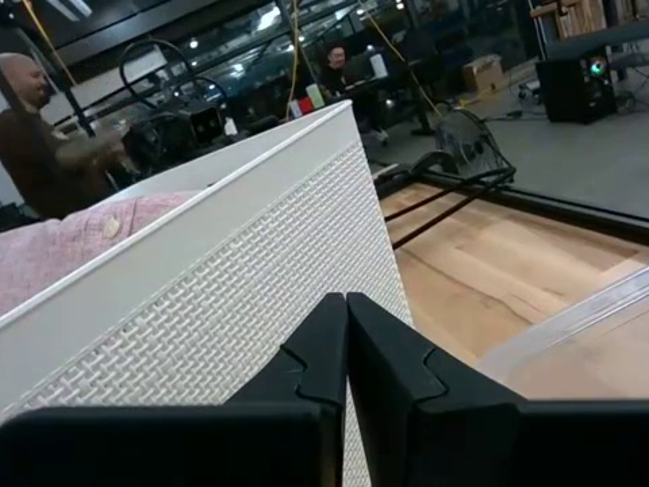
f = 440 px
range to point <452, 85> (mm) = 4507
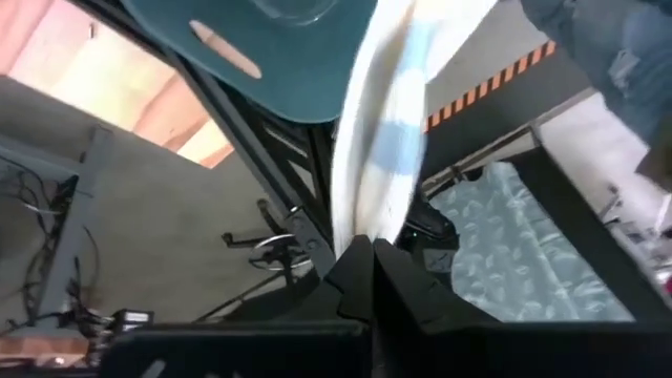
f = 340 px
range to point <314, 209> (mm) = 241
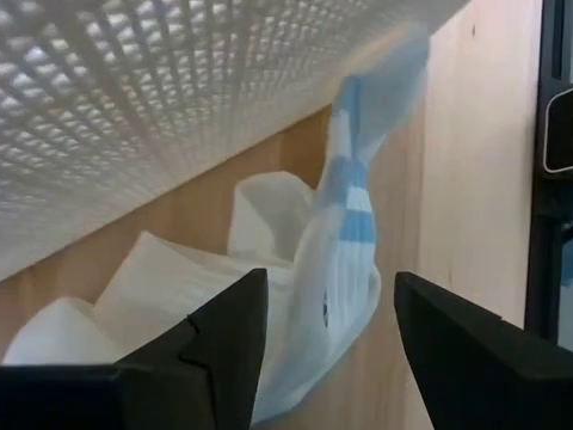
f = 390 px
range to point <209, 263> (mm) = 176
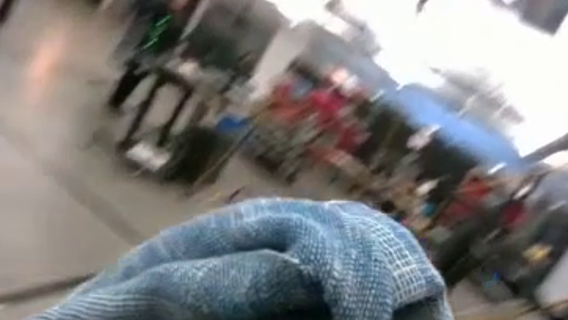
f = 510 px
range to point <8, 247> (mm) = 2553
